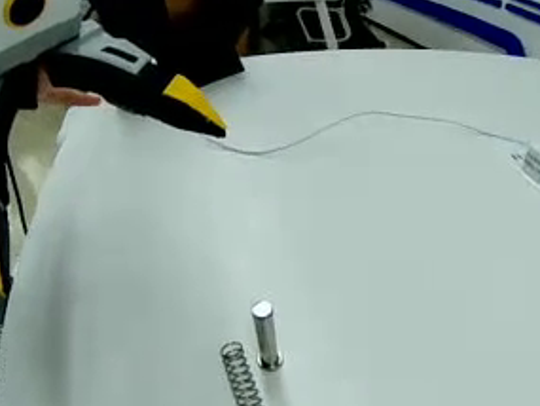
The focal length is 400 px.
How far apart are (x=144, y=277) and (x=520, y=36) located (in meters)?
2.914

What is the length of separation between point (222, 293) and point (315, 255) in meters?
0.083

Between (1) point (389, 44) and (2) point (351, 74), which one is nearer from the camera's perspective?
(2) point (351, 74)

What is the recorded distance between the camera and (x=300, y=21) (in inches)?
91.09

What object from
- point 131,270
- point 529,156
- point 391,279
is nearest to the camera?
point 391,279

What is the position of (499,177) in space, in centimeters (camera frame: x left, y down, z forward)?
(-26.5, -3.5, 41.1)

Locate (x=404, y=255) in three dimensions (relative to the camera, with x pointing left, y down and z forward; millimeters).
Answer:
(-113, 43, 320)

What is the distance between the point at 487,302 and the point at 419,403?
10.9cm

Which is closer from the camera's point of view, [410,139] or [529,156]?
[529,156]

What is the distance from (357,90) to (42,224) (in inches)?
19.49

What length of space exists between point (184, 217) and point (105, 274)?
9.4cm

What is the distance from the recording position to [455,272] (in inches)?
11.79

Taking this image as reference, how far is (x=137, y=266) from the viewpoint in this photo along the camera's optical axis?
33.0 centimetres

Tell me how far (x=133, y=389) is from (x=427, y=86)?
2.096 feet

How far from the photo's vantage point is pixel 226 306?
11.40 inches

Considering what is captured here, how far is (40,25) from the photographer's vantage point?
192 millimetres

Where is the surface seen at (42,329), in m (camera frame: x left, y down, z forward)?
(0.192, 0.094, 0.278)

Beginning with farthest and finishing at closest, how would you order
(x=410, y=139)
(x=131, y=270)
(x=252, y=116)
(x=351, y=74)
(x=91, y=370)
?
(x=351, y=74), (x=252, y=116), (x=410, y=139), (x=131, y=270), (x=91, y=370)

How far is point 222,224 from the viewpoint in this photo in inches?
14.38

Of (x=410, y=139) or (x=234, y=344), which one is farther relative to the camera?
(x=410, y=139)

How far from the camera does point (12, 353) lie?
0.850 ft

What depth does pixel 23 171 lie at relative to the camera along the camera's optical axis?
2.166 m

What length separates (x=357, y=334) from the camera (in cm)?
26.1
